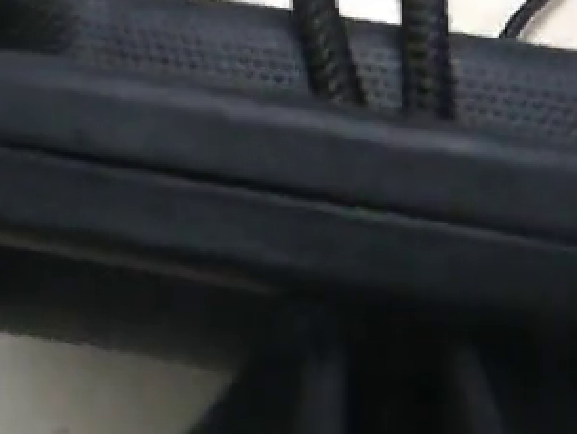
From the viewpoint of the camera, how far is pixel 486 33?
383 mm

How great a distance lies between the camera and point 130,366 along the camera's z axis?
0.304 m

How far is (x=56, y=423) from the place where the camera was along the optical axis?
296 millimetres

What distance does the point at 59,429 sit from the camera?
29.4 centimetres

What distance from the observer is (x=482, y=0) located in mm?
387
